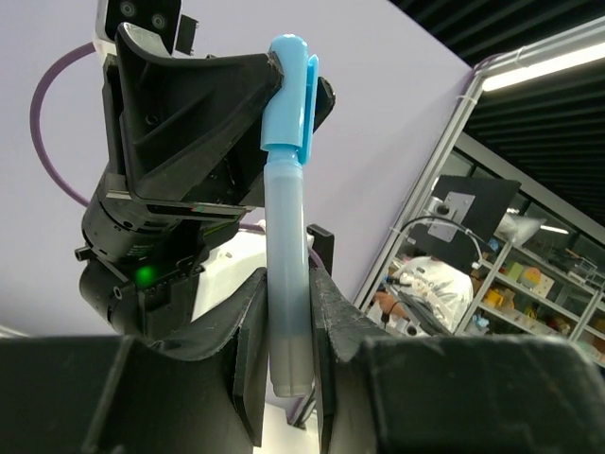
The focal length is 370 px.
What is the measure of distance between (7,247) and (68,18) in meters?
0.434

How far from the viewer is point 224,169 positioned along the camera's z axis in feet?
0.606

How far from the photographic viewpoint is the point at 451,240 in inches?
31.72

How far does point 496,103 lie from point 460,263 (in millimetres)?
3506

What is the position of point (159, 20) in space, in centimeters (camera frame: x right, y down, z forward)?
(-8.9, -12.9, 22.3)

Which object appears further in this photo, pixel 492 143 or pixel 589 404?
pixel 492 143

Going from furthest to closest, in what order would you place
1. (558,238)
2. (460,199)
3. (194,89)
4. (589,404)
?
1. (558,238)
2. (460,199)
3. (194,89)
4. (589,404)

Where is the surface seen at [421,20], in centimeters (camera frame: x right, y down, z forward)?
(84.7, -154.9, 268.2)

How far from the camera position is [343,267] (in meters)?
0.839

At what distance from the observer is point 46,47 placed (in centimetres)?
64.7

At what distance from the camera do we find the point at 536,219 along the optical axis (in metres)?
4.704

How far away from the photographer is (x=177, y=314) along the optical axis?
0.279 m

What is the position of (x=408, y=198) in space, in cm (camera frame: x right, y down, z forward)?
(23.3, -7.6, 83.2)

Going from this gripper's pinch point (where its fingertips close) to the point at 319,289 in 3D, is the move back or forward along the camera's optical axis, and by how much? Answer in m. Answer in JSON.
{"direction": "back", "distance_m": 0.036}

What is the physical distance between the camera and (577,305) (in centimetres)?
518.6

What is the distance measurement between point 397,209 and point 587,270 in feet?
18.499

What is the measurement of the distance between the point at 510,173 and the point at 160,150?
5.329 metres

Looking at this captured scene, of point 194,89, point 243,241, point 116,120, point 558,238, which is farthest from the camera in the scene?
point 558,238

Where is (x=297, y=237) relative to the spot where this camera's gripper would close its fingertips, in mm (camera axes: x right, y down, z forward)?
(3, -14, -27)

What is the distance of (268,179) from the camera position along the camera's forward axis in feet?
0.414

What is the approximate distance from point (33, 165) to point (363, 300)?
71.9cm

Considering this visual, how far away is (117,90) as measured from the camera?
0.185 m

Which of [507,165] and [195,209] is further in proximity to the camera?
[507,165]

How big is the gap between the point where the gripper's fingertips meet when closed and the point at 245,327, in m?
0.064

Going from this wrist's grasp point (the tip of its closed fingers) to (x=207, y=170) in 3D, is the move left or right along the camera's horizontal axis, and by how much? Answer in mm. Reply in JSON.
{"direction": "left", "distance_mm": 32}

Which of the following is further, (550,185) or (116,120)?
(550,185)

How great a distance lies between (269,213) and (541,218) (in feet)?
18.963
